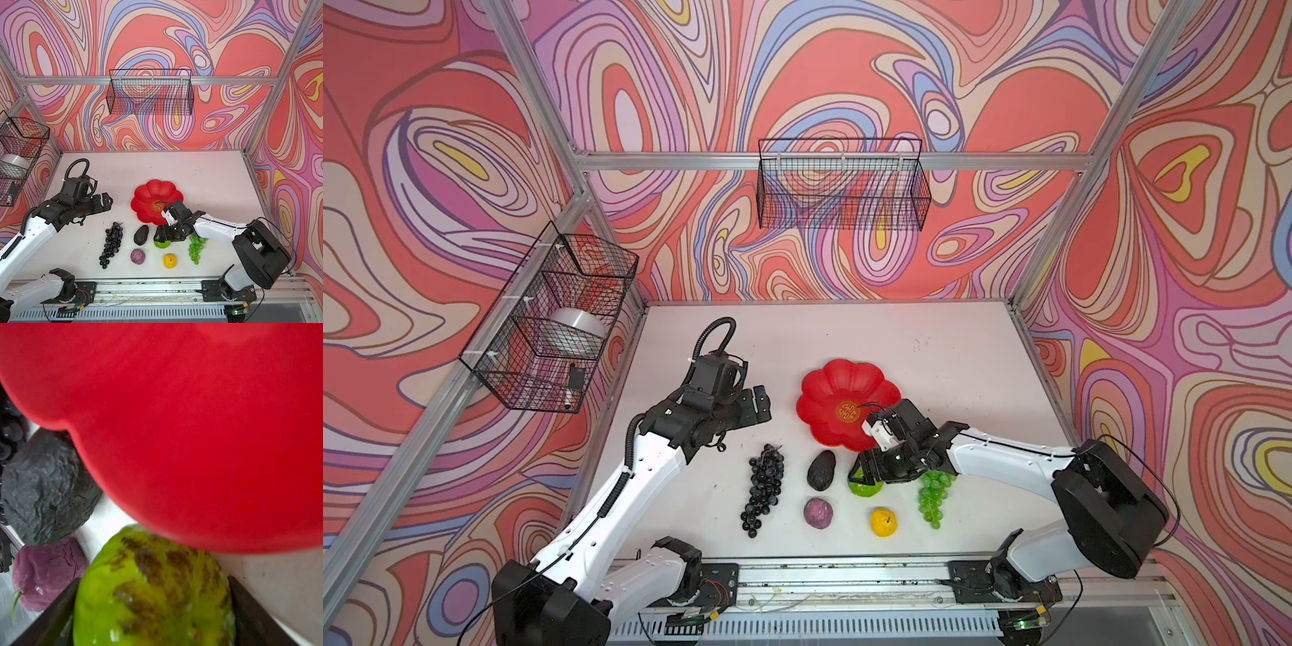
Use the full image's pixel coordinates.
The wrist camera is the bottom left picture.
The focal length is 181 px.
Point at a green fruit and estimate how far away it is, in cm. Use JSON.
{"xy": [158, 602], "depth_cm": 5.9}
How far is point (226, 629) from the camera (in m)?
0.068
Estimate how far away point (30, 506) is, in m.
0.101
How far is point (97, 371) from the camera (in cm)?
8.4
